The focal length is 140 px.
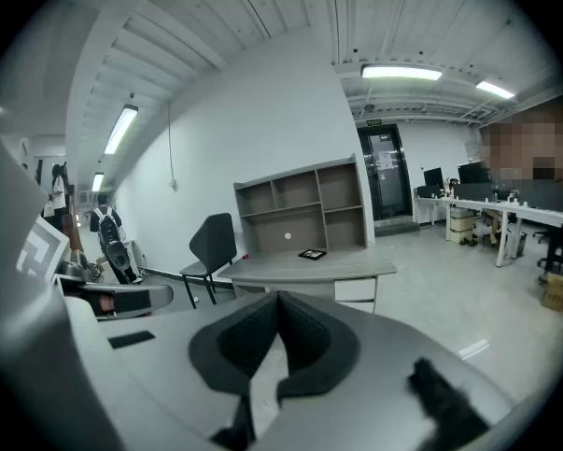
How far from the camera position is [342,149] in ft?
2.902

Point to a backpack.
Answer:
(112, 238)

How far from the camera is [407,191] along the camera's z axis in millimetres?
2942

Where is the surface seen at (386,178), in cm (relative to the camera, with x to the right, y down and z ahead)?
(269.8, -119.3, 305.9)

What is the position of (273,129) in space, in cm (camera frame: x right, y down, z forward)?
(-6.5, -76.8, 99.1)

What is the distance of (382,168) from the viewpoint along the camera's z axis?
303.5 cm

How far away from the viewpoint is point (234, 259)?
131.8 cm

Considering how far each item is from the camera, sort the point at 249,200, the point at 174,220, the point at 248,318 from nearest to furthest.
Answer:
the point at 248,318
the point at 249,200
the point at 174,220

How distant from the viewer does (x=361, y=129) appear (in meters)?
2.944

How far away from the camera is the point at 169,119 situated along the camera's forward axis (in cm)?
132.8

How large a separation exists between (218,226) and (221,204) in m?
0.350

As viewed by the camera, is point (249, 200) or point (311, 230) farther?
point (249, 200)

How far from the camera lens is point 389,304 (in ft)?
3.462

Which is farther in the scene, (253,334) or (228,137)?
(228,137)

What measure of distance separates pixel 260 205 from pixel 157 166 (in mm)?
1777

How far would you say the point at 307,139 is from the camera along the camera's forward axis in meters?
0.937

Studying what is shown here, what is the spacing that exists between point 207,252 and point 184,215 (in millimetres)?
910

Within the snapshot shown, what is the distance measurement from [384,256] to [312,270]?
414mm
